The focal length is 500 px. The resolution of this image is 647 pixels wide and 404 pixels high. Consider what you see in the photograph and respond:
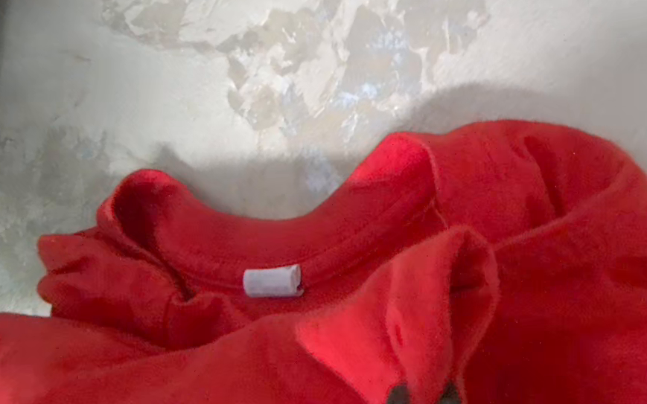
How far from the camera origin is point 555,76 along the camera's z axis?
151 mm

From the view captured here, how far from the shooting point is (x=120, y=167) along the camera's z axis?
0.29m

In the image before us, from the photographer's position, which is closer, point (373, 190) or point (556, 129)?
point (556, 129)

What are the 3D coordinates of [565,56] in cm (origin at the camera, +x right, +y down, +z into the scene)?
(7.9, -4.4, 14.9)

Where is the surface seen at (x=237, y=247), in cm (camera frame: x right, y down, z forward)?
(-3.3, 1.6, 22.2)

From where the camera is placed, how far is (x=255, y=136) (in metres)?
0.23

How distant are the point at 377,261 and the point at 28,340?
13.5 centimetres

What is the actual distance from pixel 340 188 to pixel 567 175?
0.09m

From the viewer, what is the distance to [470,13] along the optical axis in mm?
170

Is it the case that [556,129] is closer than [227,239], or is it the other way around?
[556,129]

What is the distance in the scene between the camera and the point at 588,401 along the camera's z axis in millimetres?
132

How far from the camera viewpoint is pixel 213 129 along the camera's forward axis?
0.25m

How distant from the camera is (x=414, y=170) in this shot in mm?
173

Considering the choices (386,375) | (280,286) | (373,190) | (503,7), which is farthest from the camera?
(280,286)

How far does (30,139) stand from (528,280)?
12.71 inches

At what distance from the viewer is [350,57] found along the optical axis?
0.20m

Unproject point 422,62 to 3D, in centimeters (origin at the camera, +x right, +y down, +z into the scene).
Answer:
(3.8, -4.9, 18.1)

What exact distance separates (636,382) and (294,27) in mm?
178

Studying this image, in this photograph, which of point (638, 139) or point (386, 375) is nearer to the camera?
point (386, 375)

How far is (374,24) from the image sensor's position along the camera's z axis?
0.640ft

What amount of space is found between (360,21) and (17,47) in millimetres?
275

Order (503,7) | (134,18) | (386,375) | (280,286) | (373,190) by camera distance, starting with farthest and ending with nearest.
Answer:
(134,18) > (280,286) > (373,190) > (503,7) > (386,375)

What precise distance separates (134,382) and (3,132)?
25.8 centimetres
